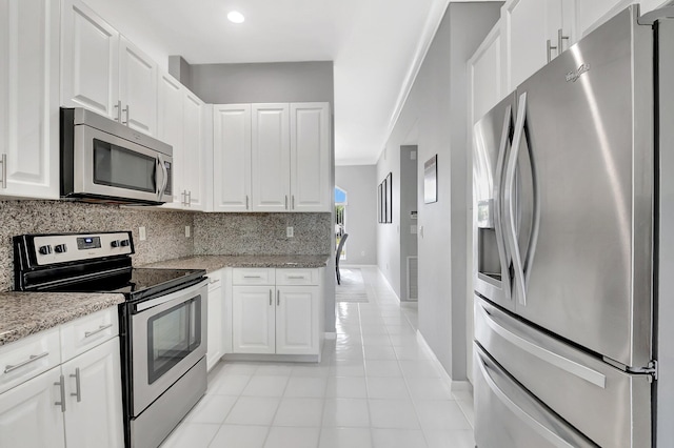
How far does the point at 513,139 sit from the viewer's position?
1.19 m

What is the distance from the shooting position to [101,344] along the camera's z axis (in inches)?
56.6

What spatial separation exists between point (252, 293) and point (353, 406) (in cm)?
123

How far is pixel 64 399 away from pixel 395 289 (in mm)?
4762

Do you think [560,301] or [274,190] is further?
[274,190]

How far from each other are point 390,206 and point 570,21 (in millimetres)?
4708

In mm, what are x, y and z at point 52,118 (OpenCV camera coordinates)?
(-1314, -488, 1506)

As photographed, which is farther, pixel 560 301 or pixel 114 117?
pixel 114 117

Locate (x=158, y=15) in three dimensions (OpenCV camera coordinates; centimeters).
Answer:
(-140, -164, 256)

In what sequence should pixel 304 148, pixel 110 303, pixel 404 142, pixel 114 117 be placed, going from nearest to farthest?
pixel 110 303
pixel 114 117
pixel 304 148
pixel 404 142

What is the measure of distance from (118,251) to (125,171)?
0.62 metres

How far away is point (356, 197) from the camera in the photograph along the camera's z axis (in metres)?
9.05

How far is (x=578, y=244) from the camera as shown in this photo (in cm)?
94

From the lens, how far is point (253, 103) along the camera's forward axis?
320cm

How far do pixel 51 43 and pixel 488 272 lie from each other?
231cm

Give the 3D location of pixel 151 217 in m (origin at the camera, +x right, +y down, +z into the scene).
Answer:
(-1.56, -0.06, 2.73)

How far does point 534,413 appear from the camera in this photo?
43.7 inches

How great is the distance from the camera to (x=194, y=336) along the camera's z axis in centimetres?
219

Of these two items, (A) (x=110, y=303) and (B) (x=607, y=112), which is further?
(A) (x=110, y=303)

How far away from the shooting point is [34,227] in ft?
5.65

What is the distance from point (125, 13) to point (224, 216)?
1845 millimetres

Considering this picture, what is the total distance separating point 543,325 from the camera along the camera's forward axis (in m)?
1.09

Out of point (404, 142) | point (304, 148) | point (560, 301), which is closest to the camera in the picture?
point (560, 301)
